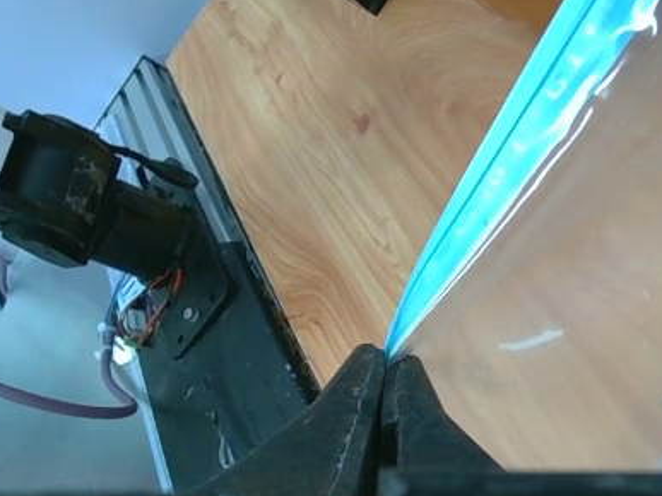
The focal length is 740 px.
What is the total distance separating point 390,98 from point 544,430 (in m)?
0.24

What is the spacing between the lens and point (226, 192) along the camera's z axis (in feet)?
1.88

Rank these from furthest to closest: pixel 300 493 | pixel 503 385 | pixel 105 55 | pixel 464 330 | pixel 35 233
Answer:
pixel 105 55 → pixel 35 233 → pixel 464 330 → pixel 503 385 → pixel 300 493

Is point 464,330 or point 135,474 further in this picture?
point 135,474

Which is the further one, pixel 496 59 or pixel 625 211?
pixel 496 59

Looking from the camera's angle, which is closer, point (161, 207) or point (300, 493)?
point (300, 493)

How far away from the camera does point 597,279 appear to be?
304 millimetres

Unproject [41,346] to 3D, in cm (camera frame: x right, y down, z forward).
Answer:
(-27.0, 9.4, 72.6)

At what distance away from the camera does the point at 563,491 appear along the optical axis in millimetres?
32

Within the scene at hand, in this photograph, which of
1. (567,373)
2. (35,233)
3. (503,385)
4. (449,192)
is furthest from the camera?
(35,233)

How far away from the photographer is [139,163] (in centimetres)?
65.2

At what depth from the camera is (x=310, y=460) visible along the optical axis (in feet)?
0.30

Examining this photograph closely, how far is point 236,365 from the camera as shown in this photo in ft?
1.56

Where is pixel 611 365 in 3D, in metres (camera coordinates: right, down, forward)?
(0.114, 0.047, 0.285)

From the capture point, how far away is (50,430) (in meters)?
0.65

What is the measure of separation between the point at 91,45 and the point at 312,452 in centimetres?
77.8

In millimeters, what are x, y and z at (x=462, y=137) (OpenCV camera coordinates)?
(74, -61, 401)

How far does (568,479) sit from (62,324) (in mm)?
724

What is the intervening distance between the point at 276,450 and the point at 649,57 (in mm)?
301

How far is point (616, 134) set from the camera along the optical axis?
1.066ft

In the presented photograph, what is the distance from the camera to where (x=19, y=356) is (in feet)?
2.49

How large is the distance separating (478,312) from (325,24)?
0.30 m

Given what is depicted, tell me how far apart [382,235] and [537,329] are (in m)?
0.13
